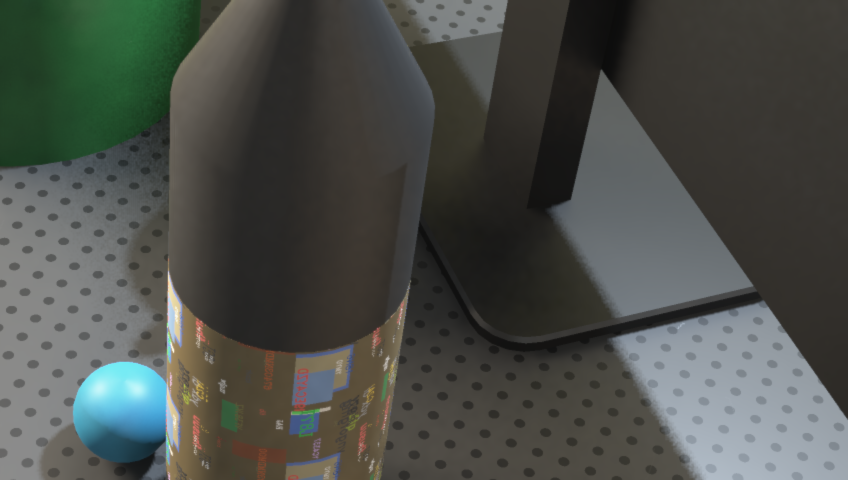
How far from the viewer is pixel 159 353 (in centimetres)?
81.3

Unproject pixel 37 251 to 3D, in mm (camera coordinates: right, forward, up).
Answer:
(-185, 850, -5)

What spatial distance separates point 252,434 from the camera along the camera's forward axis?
64.8 cm

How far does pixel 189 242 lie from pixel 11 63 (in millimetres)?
279

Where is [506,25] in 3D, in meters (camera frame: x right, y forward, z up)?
(0.040, 0.872, 0.105)

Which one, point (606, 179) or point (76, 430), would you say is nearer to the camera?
point (76, 430)

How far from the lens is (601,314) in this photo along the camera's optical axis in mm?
847

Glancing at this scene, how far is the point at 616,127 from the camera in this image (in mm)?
946

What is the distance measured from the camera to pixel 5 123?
0.868 m

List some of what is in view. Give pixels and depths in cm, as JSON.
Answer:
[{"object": "ball", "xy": [121, 412], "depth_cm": 73.8}]

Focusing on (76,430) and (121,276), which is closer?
(76,430)

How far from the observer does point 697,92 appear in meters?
0.764

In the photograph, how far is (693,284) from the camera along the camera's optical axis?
2.848 ft

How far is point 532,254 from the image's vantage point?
87.1 centimetres

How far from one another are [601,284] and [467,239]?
69 millimetres

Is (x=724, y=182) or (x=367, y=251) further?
(x=724, y=182)

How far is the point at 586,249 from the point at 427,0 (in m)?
0.219

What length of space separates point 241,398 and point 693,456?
0.836ft
